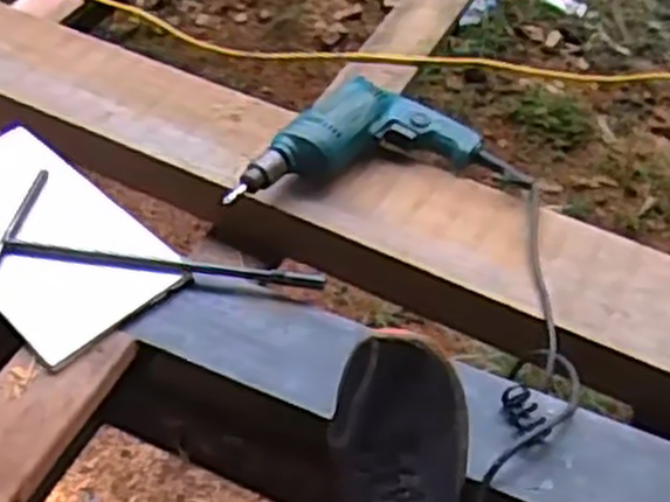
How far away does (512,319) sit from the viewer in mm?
888

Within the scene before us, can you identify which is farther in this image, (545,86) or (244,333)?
(545,86)

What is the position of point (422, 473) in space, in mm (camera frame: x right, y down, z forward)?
(64, 162, 666)

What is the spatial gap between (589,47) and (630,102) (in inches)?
10.93

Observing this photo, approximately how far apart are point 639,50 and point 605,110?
37.7 cm

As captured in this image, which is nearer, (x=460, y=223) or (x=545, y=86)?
(x=460, y=223)

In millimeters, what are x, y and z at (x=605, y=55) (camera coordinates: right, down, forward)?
(803, -582, 2715)

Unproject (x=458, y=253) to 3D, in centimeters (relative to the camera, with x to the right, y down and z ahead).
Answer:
(12.6, 0.3, 93.3)

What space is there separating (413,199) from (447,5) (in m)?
0.553

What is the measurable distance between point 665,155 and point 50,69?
67.31 inches

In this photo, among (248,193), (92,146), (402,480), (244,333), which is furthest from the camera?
(92,146)

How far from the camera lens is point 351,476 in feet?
2.298

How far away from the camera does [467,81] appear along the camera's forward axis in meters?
2.568

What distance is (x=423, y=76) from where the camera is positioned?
2.531m

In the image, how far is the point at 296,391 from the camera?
78.5cm

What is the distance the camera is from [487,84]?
2.558 metres

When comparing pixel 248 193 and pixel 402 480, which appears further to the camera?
pixel 248 193

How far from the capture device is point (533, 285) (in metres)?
0.900

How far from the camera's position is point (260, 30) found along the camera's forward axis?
2865mm

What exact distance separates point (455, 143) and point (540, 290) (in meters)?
0.209

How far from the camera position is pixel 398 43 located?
1.340 m

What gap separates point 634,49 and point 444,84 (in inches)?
24.40

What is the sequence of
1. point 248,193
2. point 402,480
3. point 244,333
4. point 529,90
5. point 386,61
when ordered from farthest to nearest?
point 529,90
point 386,61
point 248,193
point 244,333
point 402,480
